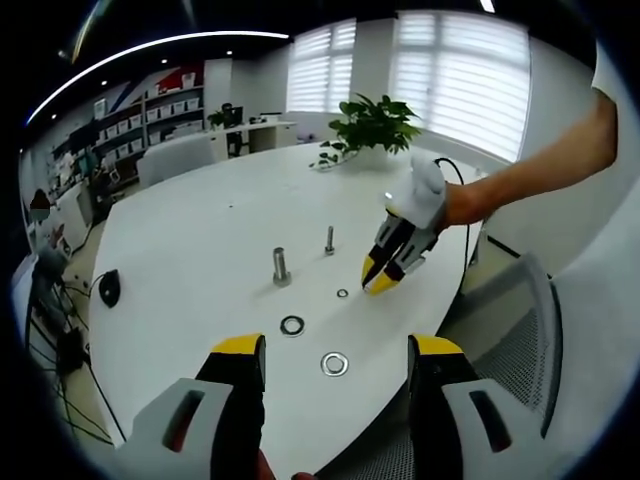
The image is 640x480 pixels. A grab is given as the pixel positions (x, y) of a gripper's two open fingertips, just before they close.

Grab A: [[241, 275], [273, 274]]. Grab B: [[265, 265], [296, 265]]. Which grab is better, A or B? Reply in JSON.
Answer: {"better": "B", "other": "misses"}

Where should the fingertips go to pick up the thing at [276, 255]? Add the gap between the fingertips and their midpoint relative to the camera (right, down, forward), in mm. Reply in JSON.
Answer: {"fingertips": [[271, 275], [288, 256]], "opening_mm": 50, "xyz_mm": [-81, 33, 332]}

